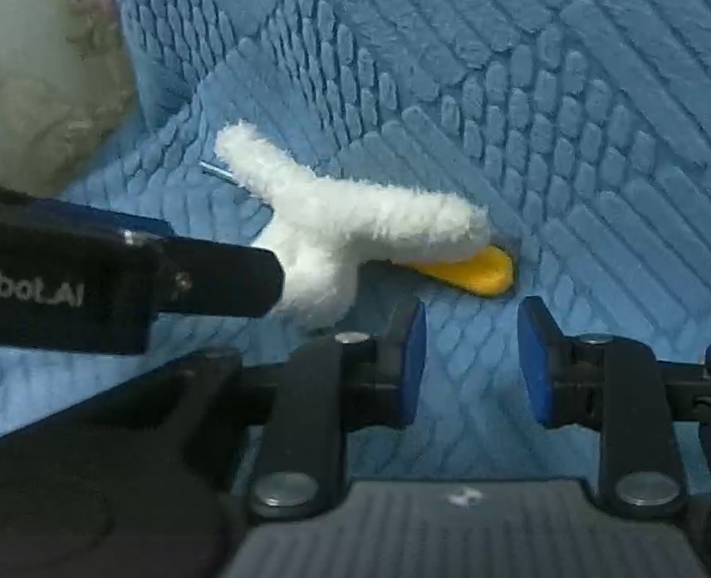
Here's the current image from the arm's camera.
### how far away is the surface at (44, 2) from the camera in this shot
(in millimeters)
It's 260 mm away.

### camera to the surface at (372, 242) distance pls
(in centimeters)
21.7 cm from the camera.

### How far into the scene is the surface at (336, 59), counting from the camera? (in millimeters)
Looks like 235 mm.

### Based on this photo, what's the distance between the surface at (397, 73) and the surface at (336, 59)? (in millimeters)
They're about 30 mm apart.

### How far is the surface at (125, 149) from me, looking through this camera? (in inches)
Estimated at 12.4 in.

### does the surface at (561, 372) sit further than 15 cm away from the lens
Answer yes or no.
no

